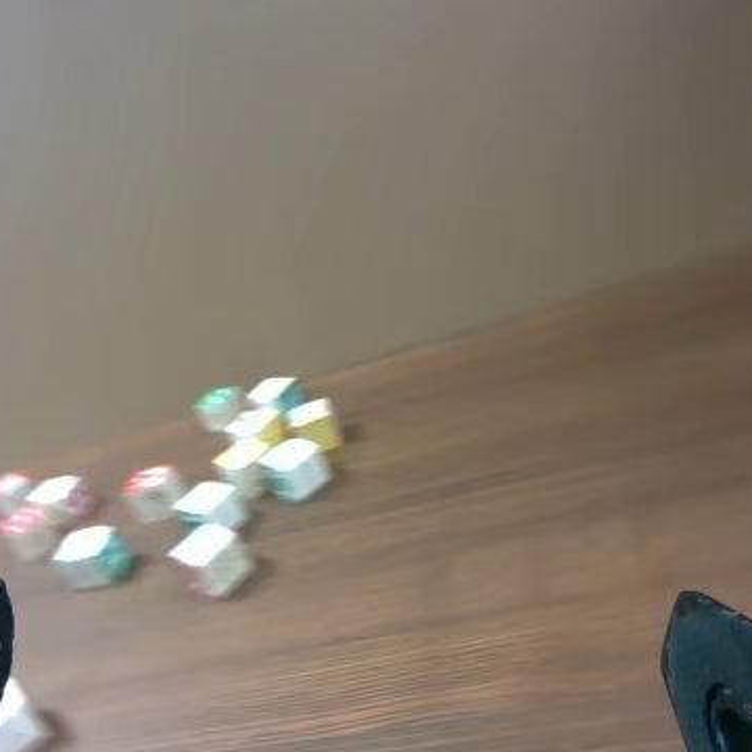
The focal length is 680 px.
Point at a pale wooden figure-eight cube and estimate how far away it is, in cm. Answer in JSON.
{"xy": [157, 487], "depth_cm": 50.7}
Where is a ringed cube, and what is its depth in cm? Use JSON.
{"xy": [212, 554], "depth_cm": 40.4}
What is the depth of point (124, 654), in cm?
39.5
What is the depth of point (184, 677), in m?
0.363
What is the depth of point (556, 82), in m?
0.526
